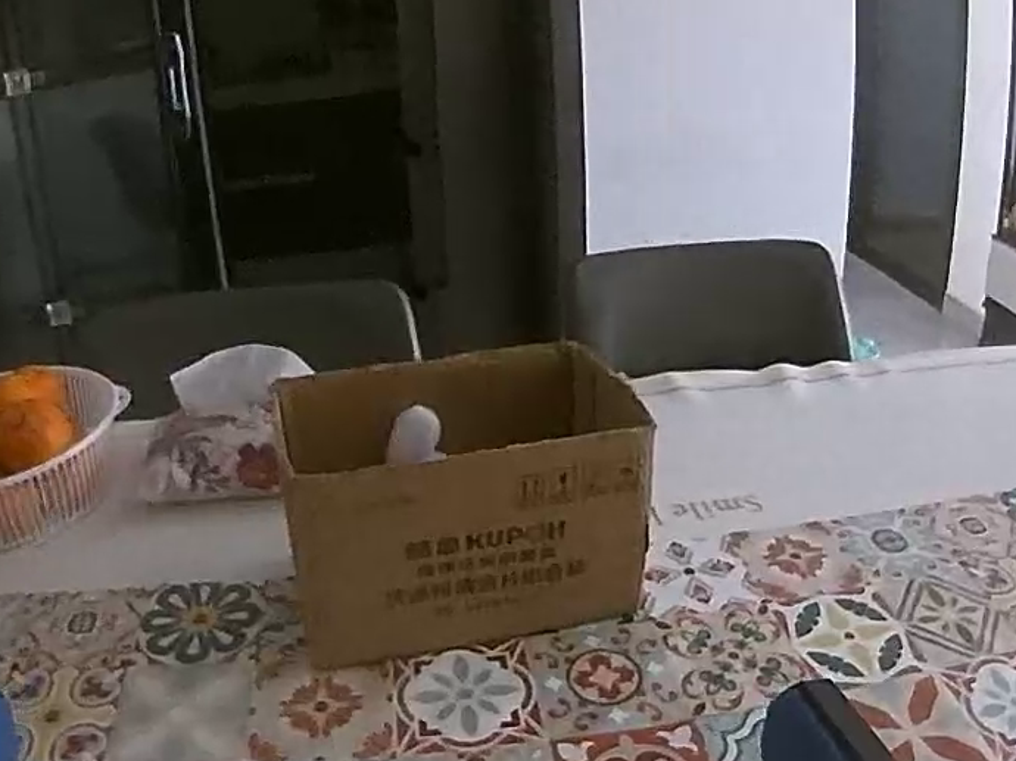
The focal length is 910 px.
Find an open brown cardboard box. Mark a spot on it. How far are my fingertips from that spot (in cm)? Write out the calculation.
Where the fingertips would meet: at (387, 666), depth ≈ 13.1 cm
Open brown cardboard box: at (474, 564), depth ≈ 57.4 cm
Ahead = object depth - fingertip depth = 57.4 - 13.1 = 44.3 cm
Right of the fingertips ≈ 5.5 cm
Down from the fingertips ≈ 5.1 cm
Distance = √(ahead² + right² + down²) = √(44.3² + 5.5² + 5.1²) = 44.9 cm
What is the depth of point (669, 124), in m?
1.634
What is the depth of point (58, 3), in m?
1.574
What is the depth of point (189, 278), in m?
1.851
